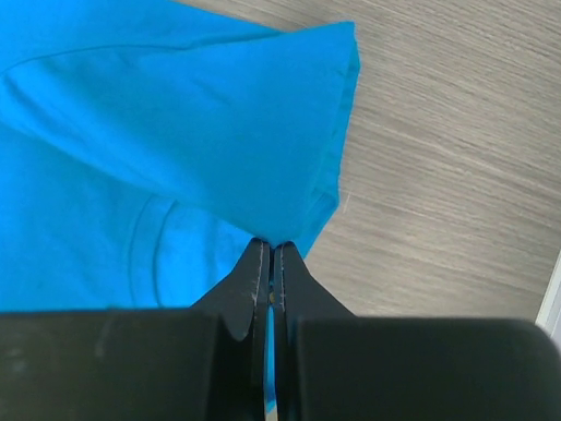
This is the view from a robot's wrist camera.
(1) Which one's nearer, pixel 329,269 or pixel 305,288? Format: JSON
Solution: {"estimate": "pixel 305,288"}
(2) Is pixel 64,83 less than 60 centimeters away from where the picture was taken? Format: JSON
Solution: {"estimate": true}
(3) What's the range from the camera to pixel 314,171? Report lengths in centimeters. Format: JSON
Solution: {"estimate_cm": 26.9}
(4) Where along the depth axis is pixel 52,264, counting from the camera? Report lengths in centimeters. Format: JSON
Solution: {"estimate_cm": 26.7}
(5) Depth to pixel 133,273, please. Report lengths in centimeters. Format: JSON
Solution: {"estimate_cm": 27.5}
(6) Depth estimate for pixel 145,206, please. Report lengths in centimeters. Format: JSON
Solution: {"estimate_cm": 27.4}
